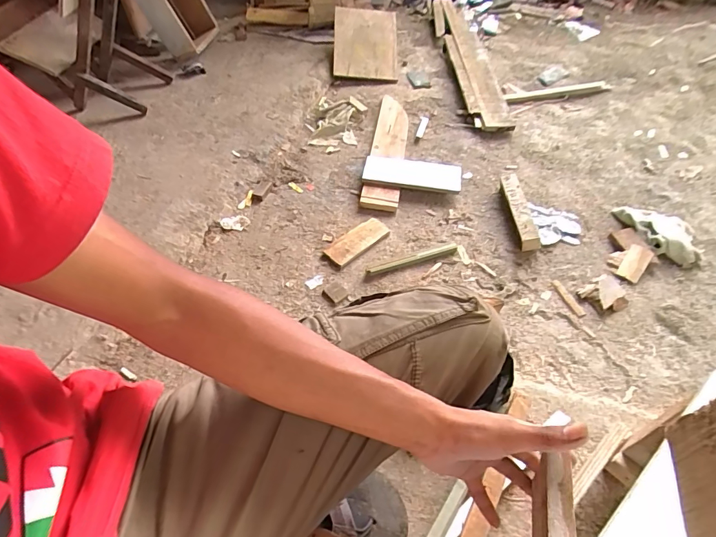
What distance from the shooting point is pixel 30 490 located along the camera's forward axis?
26.6cm

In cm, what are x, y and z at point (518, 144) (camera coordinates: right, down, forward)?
(49.4, -38.3, 126.3)

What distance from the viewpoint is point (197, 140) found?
3.956 feet

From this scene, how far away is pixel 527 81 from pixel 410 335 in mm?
1492

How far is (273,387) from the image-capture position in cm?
34.2

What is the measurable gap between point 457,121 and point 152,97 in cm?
102.2

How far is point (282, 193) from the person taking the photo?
1.105 metres

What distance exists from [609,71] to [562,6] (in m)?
0.681

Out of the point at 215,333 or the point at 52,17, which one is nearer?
the point at 215,333

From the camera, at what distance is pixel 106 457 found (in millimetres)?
310

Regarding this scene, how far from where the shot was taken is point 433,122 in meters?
1.338

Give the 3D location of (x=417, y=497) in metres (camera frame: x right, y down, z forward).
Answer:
(0.094, 0.364, 0.650)

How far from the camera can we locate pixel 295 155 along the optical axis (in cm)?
120.8

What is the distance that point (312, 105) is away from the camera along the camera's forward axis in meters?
1.361

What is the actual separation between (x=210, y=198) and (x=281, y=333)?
800 mm

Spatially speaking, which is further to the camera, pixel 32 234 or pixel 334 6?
pixel 334 6

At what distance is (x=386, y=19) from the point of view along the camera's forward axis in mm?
1599

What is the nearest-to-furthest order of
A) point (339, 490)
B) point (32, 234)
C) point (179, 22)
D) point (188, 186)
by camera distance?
1. point (32, 234)
2. point (339, 490)
3. point (188, 186)
4. point (179, 22)

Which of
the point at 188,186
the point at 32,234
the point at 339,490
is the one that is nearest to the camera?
the point at 32,234

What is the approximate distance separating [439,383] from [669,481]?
27.0 centimetres

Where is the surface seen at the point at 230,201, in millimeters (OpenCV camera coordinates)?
(-332, -174, 1067)

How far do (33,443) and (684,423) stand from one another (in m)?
0.566

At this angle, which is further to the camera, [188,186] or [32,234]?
[188,186]
